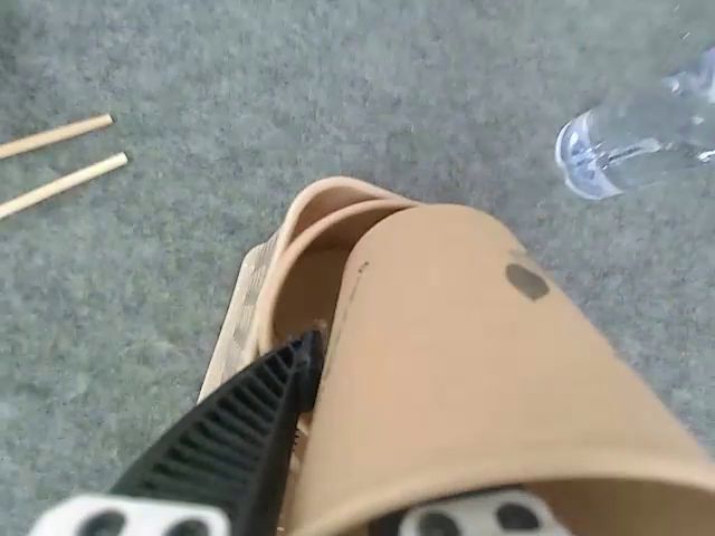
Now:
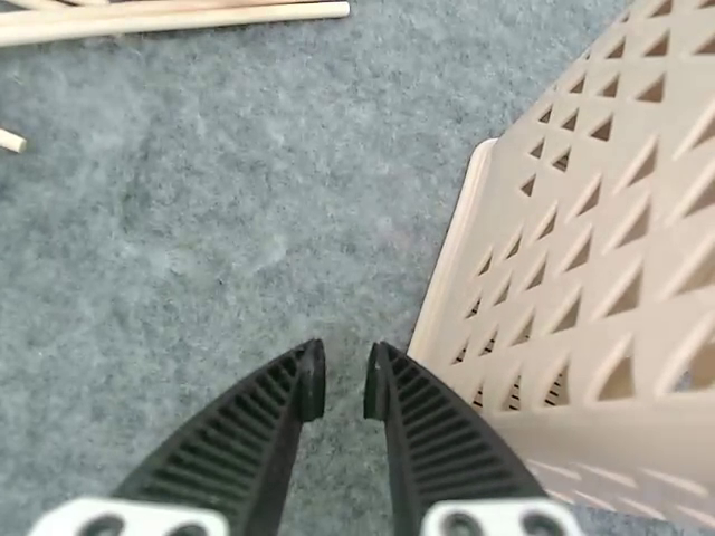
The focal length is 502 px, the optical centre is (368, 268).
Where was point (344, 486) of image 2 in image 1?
hidden
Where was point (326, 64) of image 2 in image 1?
[114, 211]
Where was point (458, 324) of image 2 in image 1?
hidden
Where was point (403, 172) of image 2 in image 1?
[184, 290]
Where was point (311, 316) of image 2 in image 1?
[119, 413]
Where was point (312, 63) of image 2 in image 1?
[101, 214]
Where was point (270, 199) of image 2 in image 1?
[80, 337]
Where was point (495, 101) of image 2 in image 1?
[266, 206]
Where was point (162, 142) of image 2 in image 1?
out of view
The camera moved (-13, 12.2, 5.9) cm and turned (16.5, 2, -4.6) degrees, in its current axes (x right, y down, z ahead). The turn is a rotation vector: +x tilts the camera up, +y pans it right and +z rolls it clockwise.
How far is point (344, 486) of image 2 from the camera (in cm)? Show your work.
In image 1: hidden, so can't triangulate
Depth by eye ≈ 16.0 cm
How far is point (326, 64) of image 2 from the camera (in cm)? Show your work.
In image 1: (114, 211)
Lens distortion: small
Without the rotation = (114, 211) rotated by (-16.5, -2, 4.6) degrees = (90, 335)
Disparity in y = 335 − 64 = 271 px
Pixels from centre = 335 − 268 = 67 px
Depth = (focal length × move down − pixels from centre × move ahead) ÷ disparity = (502 × 12.2 − 67 × 5.9) ÷ 271 = (6124.4 − 395.3) ÷ 271 = 5729.1 ÷ 271 = 21.1 cm
